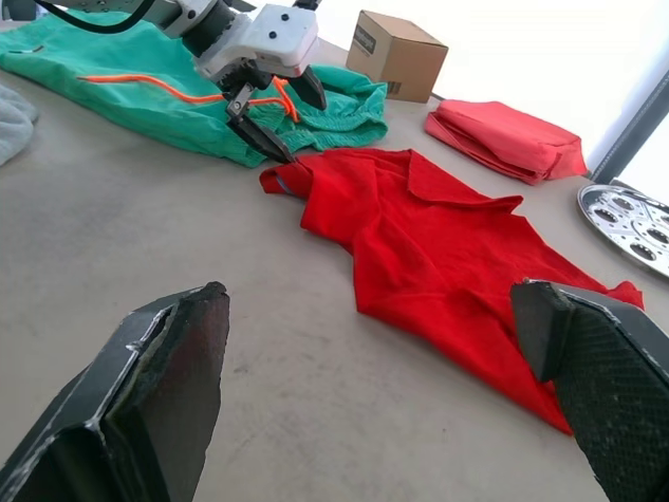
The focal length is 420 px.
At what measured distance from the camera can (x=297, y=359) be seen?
248 mm

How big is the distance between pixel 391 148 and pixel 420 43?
222 millimetres

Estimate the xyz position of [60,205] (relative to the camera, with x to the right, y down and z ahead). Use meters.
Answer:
(-0.197, -0.033, 0.295)

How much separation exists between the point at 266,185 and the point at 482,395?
241 mm

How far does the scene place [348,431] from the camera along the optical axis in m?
0.221

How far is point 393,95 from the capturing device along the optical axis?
65.1 centimetres

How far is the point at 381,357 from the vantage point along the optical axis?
0.864 ft

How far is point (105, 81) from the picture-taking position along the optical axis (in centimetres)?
40.3

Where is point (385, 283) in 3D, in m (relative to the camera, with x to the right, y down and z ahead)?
(0.037, 0.024, 0.303)

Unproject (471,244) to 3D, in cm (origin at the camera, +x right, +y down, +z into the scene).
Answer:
(12.6, -0.6, 37.9)

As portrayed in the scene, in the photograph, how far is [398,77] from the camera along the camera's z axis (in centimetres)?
63.6

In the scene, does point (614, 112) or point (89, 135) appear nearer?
point (89, 135)

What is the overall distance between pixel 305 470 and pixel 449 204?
0.970 ft

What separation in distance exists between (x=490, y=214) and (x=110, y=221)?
0.347 metres

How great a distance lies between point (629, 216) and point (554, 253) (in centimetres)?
19.2

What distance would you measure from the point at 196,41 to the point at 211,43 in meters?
0.013

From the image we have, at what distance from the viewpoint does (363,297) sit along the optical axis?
295mm

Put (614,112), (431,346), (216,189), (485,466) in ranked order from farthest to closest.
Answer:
(614,112), (216,189), (431,346), (485,466)

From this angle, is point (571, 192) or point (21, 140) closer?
point (21, 140)

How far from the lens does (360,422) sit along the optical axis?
227mm

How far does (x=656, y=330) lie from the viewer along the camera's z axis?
68 millimetres

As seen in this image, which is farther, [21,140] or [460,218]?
[460,218]

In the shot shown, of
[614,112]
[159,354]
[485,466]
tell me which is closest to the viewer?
[159,354]
